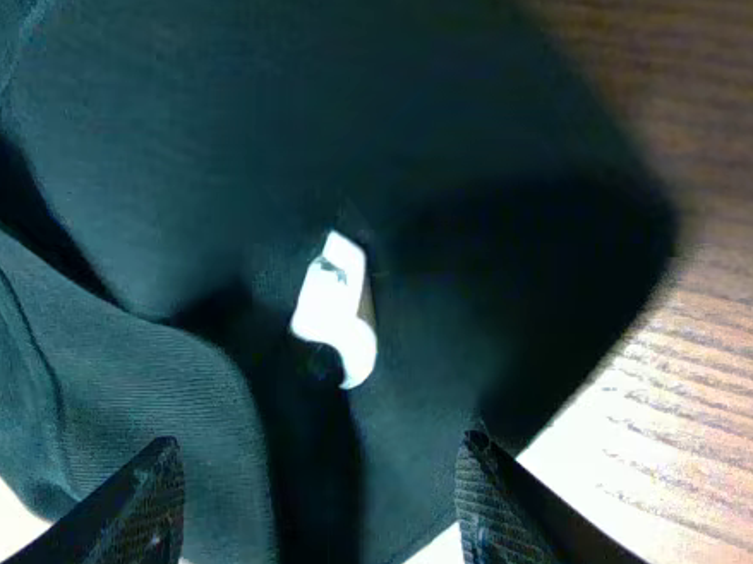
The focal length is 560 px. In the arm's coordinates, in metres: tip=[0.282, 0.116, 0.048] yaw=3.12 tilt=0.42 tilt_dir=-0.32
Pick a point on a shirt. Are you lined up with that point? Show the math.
Shirt: pixel (167, 192)
Going straight down, the gripper lands at: (398, 355)
Error right in the image ≈ -0.064 m
Error up in the image ≈ 0.038 m
Image right, in the arm's axes = (cos(yaw), sin(yaw)) = (cos(3.12), sin(3.12)) = (-1.000, 0.022)
Image up, in the arm's axes = (-sin(yaw), cos(yaw)) = (-0.022, -1.000)
Move = error right * image right + error up * image up = -0.064 * (-1.000, 0.022) + 0.038 * (-0.022, -1.000) = (0.063, -0.039) m
Target = tip + move = (0.282, 0.116) + (0.063, -0.039) = (0.345, 0.077) m
Length of the move = sqrt(0.063^2 + (-0.039)^2) = 0.074 m
Lined up (within 0.02 m)? 0.074 >= 0.02, so no
